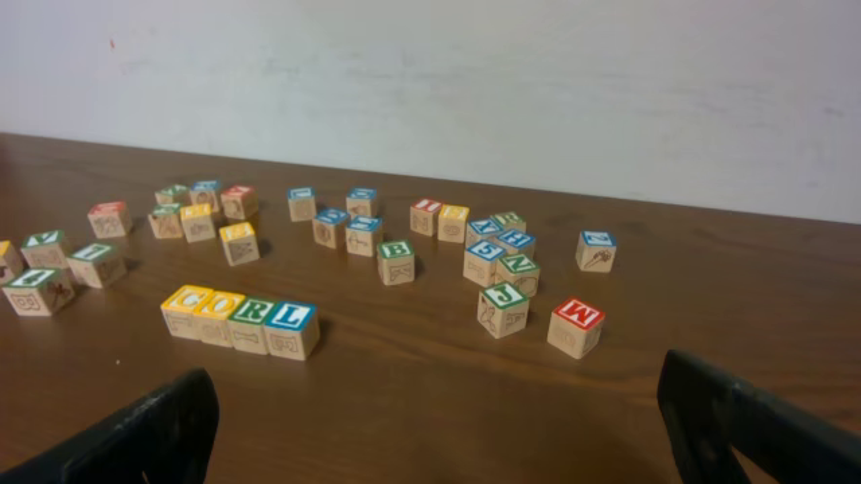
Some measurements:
The approach depth from the fingertips to the yellow block at (190, 297) is about 225 millimeters.
From the fingertips, the distance to the wooden block at (575, 317) comes to 263 millimeters.
Relative to the jaws, the side-to-side position of the yellow block at (190, 297) is 191 millimeters left.
